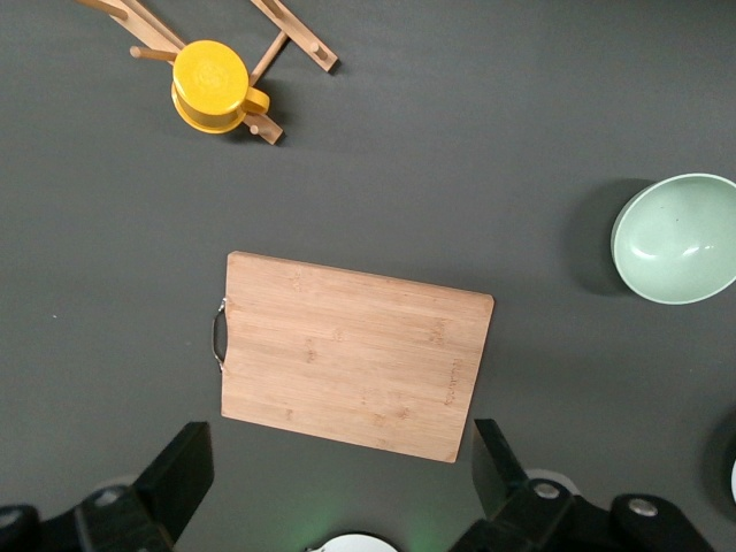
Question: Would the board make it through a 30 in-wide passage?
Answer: yes

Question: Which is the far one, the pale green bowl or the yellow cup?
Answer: The pale green bowl sits farther back.

